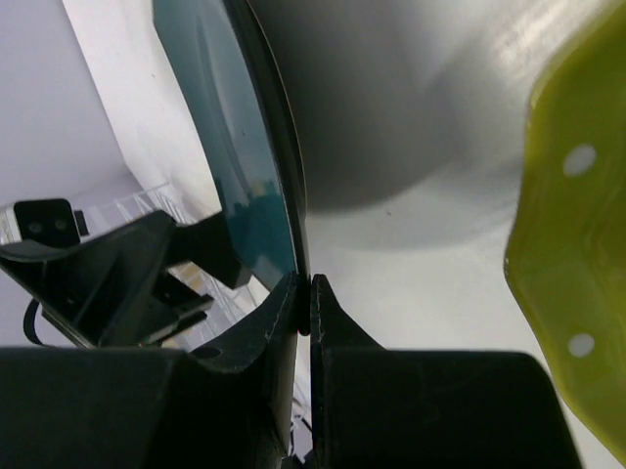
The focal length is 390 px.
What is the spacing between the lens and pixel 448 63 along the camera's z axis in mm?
108

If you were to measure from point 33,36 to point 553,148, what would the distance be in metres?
0.639

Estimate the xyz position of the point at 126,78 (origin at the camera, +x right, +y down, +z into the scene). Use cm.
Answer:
(-21.5, -17.1, 42.1)

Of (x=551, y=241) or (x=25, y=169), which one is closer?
(x=551, y=241)

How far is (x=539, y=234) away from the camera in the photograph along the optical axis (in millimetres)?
93

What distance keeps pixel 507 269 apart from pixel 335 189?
0.111 m

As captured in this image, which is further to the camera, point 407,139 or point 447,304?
point 447,304

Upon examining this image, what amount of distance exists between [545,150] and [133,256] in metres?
0.190

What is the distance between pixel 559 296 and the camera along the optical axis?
10.1cm

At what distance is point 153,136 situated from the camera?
48.8 cm

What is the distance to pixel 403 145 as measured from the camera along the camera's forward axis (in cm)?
14.2

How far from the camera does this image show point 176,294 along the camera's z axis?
28.3 cm

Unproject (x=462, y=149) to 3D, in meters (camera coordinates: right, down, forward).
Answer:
(0.045, -0.026, 0.122)

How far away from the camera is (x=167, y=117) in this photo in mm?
378

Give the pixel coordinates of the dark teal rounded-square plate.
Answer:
[230, 166]

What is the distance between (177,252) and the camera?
0.297 metres

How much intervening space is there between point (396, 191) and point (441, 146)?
0.036 metres

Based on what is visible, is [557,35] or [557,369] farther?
[557,369]
